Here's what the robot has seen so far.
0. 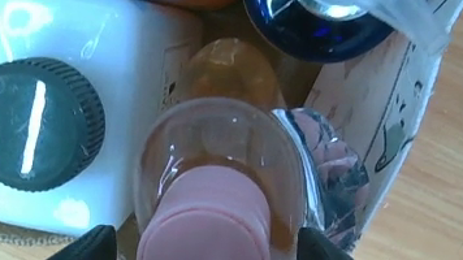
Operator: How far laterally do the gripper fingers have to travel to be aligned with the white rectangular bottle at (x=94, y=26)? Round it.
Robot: 3 centimetres left
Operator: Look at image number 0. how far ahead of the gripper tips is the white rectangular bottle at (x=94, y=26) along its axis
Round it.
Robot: 4 centimetres
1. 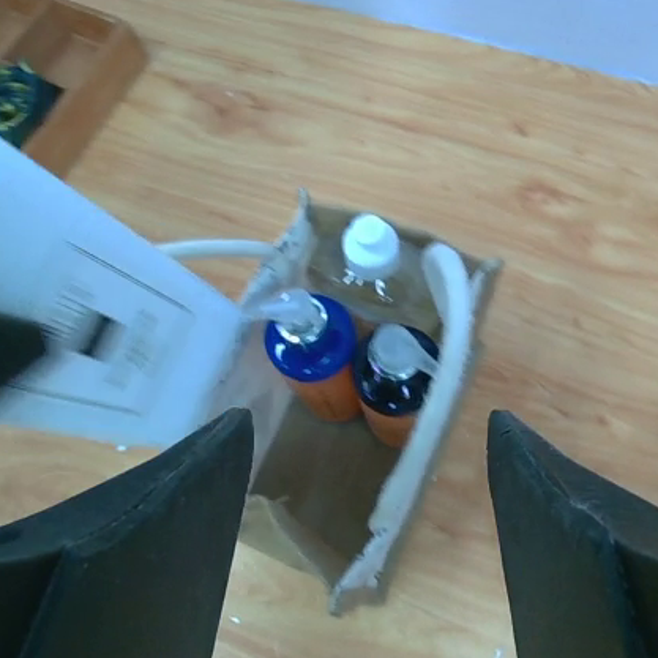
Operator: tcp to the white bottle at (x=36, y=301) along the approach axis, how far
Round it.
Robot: 5 centimetres
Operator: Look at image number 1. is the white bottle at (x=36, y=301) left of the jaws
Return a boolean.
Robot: True
